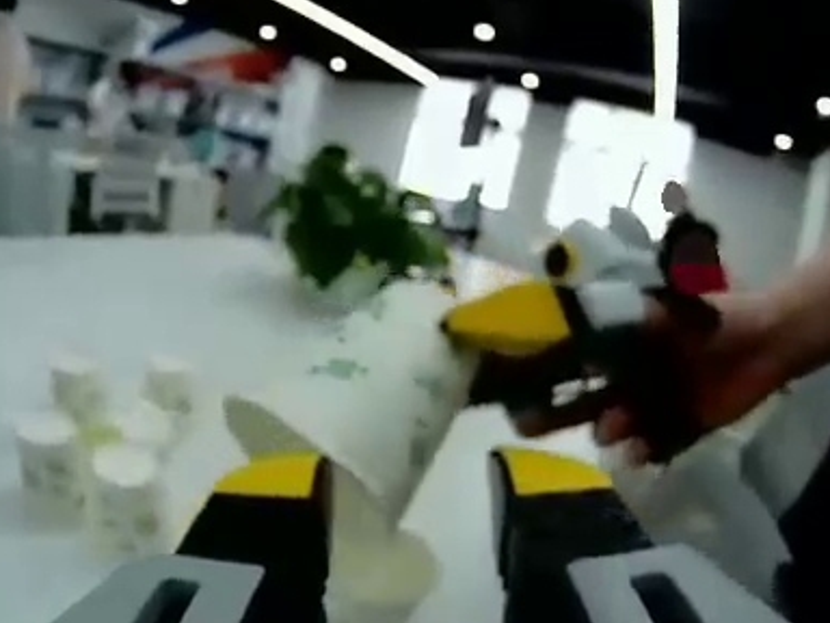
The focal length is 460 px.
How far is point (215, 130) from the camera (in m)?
3.771
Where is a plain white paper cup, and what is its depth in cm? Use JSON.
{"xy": [379, 578], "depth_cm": 21.9}
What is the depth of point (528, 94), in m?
5.582
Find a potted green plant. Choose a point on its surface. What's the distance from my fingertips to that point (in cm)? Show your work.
Where the fingertips would meet: pixel (392, 434), depth ≈ 12.4 cm
Potted green plant: pixel (355, 232), depth ≈ 84.8 cm
Forward = object depth - fingertip depth = 84.8 - 12.4 = 72.4 cm
Right of the fingertips ≈ -8.1 cm
Down from the fingertips ≈ -9.4 cm
Distance = sqrt(forward^2 + right^2 + down^2) = sqrt(72.4^2 + (-8.1)^2 + (-9.4)^2) = 73.5 cm
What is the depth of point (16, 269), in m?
0.653
